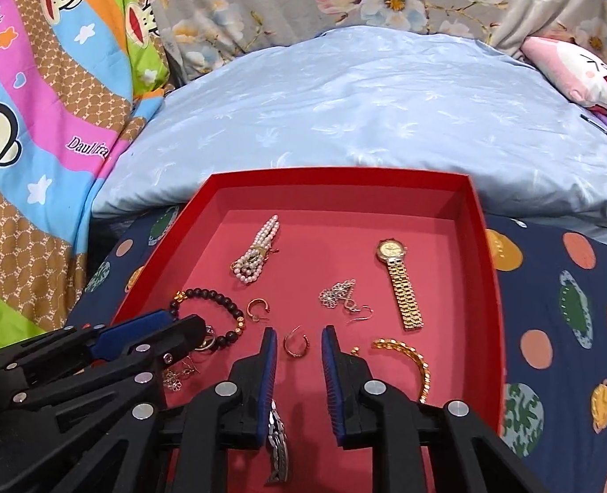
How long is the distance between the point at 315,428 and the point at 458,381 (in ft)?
0.301

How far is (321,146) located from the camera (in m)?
0.274

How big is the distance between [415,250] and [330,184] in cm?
9.1

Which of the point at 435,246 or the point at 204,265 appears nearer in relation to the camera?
the point at 435,246

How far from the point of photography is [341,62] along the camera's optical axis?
56.1cm

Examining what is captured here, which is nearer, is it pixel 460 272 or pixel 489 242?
pixel 489 242

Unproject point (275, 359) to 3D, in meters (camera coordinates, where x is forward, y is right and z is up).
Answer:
(0.101, -0.011, -0.044)

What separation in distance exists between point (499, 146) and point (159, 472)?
0.365 m

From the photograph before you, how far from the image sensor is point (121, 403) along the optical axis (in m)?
0.059

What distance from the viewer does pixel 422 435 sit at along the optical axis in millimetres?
57

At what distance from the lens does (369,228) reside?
232mm

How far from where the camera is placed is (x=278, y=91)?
17.71 inches

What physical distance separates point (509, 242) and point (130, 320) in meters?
0.292

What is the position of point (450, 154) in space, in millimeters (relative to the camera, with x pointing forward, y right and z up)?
(232, 144, 93)

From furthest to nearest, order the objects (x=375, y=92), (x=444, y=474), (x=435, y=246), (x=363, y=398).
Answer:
1. (x=375, y=92)
2. (x=435, y=246)
3. (x=363, y=398)
4. (x=444, y=474)

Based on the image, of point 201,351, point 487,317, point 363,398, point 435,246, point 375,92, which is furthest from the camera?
point 375,92

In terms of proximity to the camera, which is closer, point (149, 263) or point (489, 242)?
point (489, 242)

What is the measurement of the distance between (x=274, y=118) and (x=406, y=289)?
0.974 feet

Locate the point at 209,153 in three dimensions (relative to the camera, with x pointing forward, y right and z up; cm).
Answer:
(32.4, -11.9, 12.1)

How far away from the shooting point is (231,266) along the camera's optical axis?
230 mm

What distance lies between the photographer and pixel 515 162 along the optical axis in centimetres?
21.3

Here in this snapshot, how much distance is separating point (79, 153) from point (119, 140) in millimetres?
93

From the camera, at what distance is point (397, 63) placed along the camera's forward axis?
0.510 meters
